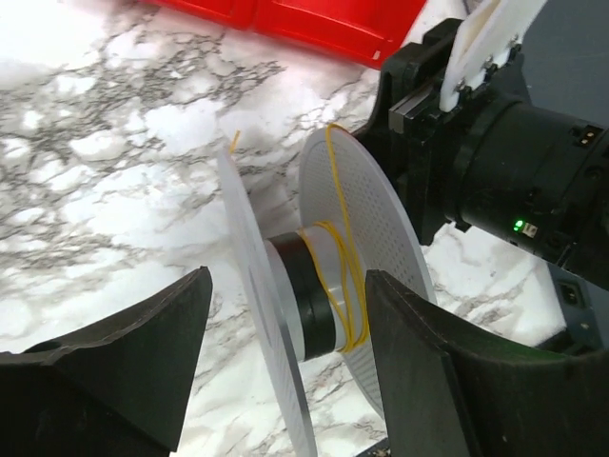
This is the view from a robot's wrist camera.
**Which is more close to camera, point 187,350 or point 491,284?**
point 187,350

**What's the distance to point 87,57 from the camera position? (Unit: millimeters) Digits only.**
285

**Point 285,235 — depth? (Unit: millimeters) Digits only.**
224

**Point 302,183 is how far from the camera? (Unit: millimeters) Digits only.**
277

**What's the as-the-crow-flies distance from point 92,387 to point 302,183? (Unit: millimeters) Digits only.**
223

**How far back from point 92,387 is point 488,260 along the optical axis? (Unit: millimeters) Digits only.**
337

